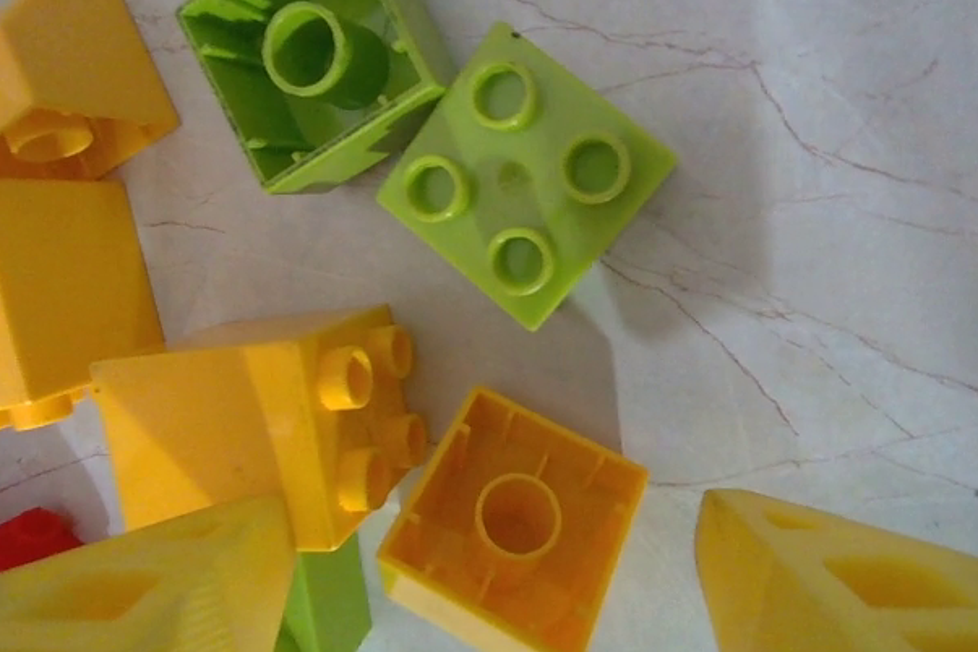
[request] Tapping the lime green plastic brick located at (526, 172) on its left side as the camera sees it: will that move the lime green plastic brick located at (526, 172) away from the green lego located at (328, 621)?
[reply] yes
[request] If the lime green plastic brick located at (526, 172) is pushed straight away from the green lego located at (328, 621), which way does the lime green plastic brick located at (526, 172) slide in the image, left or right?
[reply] right
